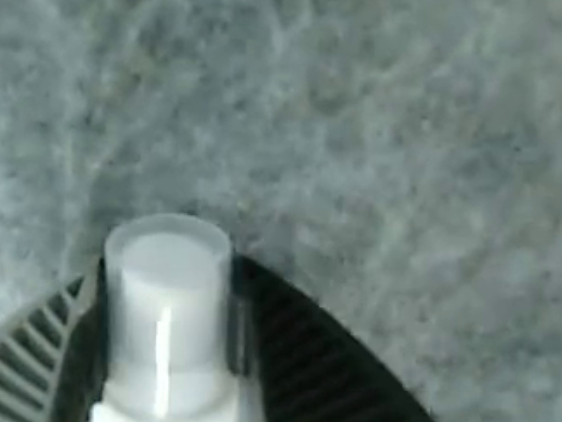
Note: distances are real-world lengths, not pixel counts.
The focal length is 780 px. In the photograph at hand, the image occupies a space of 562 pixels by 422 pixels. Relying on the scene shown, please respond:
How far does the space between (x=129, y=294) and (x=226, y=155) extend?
0.078 feet

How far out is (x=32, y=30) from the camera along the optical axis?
3.83 inches

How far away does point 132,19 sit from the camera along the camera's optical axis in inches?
3.87

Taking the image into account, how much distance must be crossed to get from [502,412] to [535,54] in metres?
0.064

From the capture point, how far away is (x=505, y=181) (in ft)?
0.386

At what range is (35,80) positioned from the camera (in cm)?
10.1

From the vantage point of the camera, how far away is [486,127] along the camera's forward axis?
0.369ft

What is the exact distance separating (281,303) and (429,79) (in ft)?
0.123

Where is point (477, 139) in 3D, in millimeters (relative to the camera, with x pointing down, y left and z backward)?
(-10, -28, -113)

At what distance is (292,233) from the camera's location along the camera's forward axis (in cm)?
11.7

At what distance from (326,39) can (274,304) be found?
0.125 feet

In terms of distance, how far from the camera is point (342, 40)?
0.338ft

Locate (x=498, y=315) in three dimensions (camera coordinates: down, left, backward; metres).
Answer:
(0.017, -0.035, -0.130)

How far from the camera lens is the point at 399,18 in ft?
0.337

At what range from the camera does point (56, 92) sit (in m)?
0.102

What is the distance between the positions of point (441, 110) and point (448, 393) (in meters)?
0.052

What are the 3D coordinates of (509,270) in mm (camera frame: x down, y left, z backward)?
(9, -35, -126)
